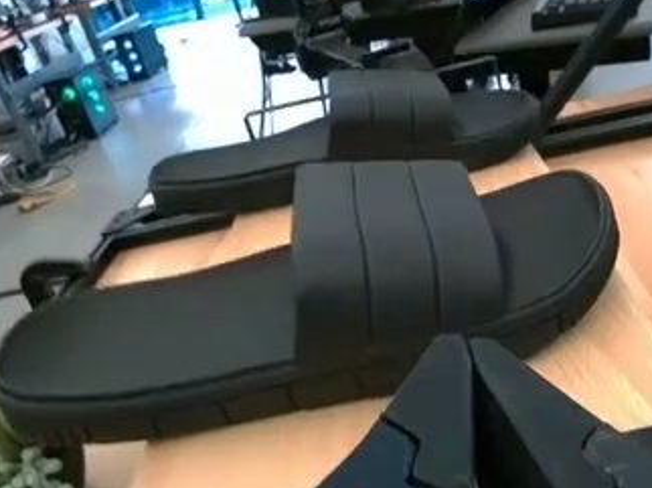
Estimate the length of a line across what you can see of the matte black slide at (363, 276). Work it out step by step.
Physical size ≈ 24.7 cm
Opposite edges: (0, 347), (616, 228)
Size in pixels = √((616 − 0)² + (347 − 228)²) = 627 px
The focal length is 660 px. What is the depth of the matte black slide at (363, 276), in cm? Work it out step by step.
Depth = focal length × physical size ÷ size in pixels = 660 × 24.7 ÷ 627 = 26.0 cm
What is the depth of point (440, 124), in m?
0.39
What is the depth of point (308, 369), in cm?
22.6
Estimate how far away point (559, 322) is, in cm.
23.7
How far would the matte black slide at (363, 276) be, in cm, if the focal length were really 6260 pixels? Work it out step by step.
Depth = focal length × physical size ÷ size in pixels = 6260 × 24.7 ÷ 627 = 246.6 cm
